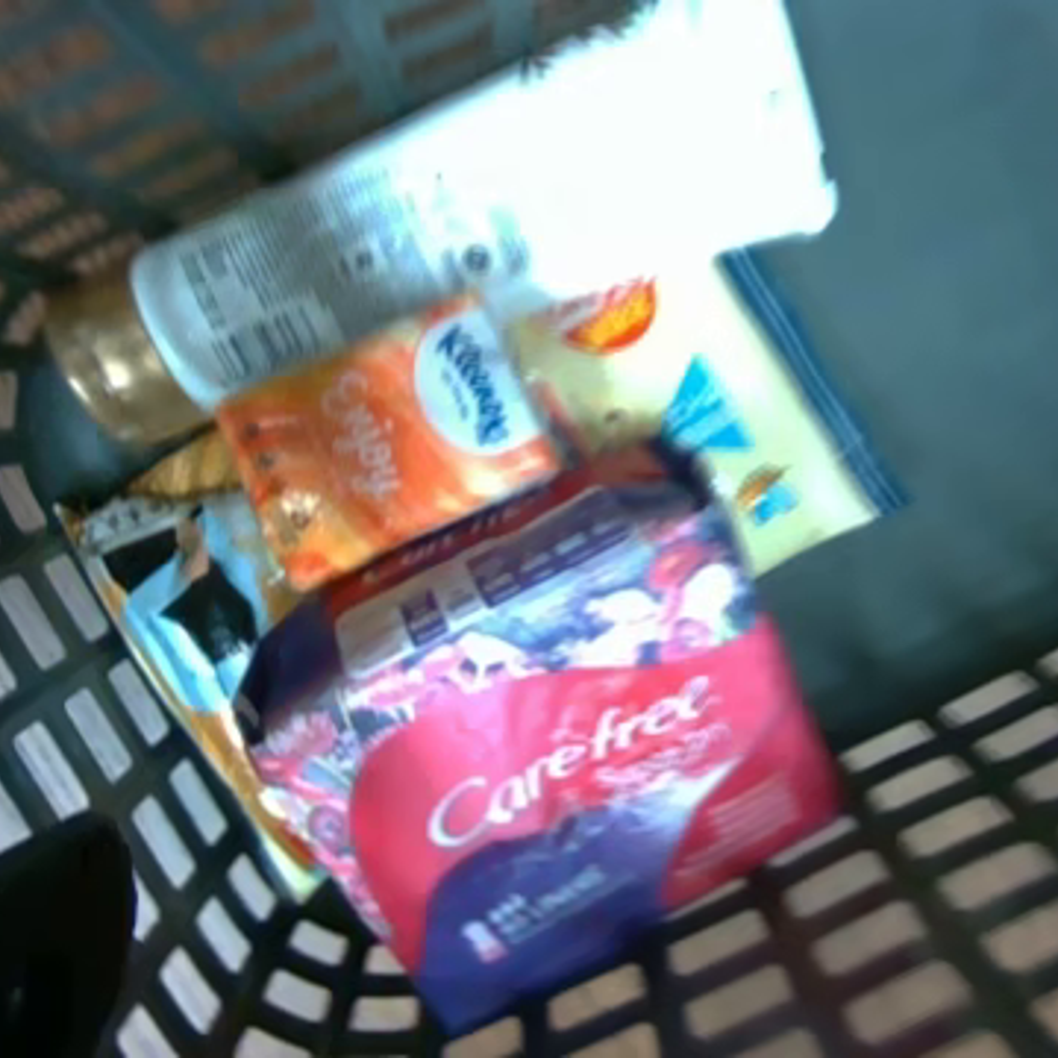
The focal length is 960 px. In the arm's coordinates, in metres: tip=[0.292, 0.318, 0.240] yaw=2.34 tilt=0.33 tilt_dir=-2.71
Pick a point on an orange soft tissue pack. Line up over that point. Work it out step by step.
Orange soft tissue pack: at (389, 439)
Going straight down, the gripper lands at: (550, 601)
Error right in the picture ≈ -0.039 m
Error up in the picture ≈ 0.036 m
Picture right, in the arm's axes = (cos(yaw), sin(yaw)) = (cos(2.34), sin(2.34)) = (-0.696, 0.718)
Picture up, in the arm's axes = (-sin(yaw), cos(yaw)) = (-0.718, -0.696)
Move = error right × picture right + error up × picture up = -0.039 × (-0.696, 0.718) + 0.036 × (-0.718, -0.696) = (0.001, -0.053) m
Goal = tip + move = (0.292, 0.318) + (0.001, -0.053) = (0.293, 0.265) m
Distance to move = √(0.001² + (-0.053)²) = 0.053 m
Already lined up (within 0.02 m)? 0.053 ≥ 0.02, so no
